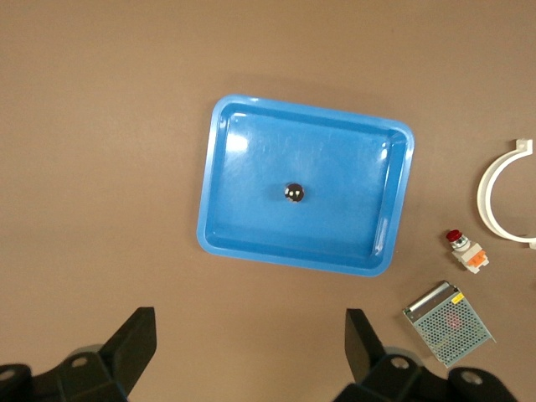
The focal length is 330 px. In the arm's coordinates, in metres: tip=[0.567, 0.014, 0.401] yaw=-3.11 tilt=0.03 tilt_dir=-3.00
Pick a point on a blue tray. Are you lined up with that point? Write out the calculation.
Blue tray: at (235, 167)
Spot straight below the gripper: (259, 220)
Error right in the picture ≈ -0.038 m
Error up in the picture ≈ 0.092 m
Picture right, in the arm's axes = (cos(yaw), sin(yaw)) = (cos(-3.11), sin(-3.11)) = (-1.000, -0.032)
Picture up, in the arm's axes = (-sin(yaw), cos(yaw)) = (0.032, -1.000)
Move = error right · picture right + error up · picture up = -0.038 · (-1.000, -0.032) + 0.092 · (0.032, -1.000) = (0.041, -0.091) m
Goal = tip + move = (0.567, 0.014) + (0.041, -0.091) = (0.608, -0.077) m
Length of the move = √(0.041² + (-0.091)²) = 0.100 m
Lined up (within 0.02 m)? 0.100 ≥ 0.02, so no
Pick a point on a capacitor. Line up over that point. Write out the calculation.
Capacitor: at (293, 193)
Spot straight below the gripper: (259, 220)
Error right in the picture ≈ 0.056 m
Error up in the picture ≈ 0.049 m
Picture right, in the arm's axes = (cos(yaw), sin(yaw)) = (cos(-3.11), sin(-3.11)) = (-1.000, -0.032)
Picture up, in the arm's axes = (-sin(yaw), cos(yaw)) = (0.032, -1.000)
Move = error right · picture right + error up · picture up = 0.056 · (-1.000, -0.032) + 0.049 · (0.032, -1.000) = (-0.054, -0.051) m
Goal = tip + move = (0.567, 0.014) + (-0.054, -0.051) = (0.513, -0.037) m
Length of the move = √((-0.054)² + (-0.051)²) = 0.074 m
Lined up before moving (within 0.02 m)? 0.074 ≥ 0.02, so no
